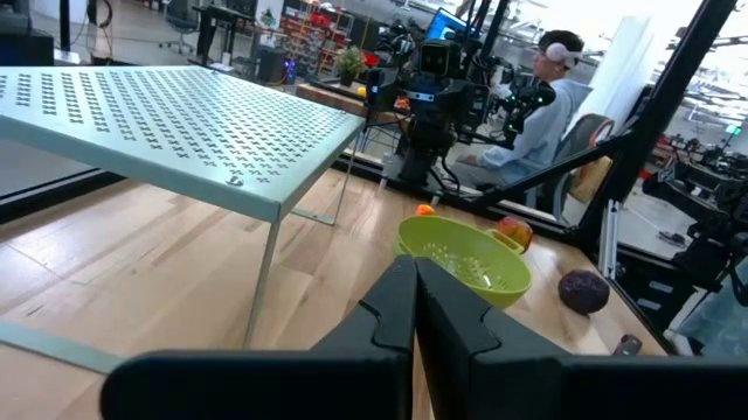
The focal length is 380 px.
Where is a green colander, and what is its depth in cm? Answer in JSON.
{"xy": [471, 254], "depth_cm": 45.9}
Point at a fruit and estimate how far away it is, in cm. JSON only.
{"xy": [510, 225], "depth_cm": 62.2}
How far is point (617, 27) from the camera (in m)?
3.01
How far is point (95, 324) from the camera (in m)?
0.28
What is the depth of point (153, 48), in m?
3.65
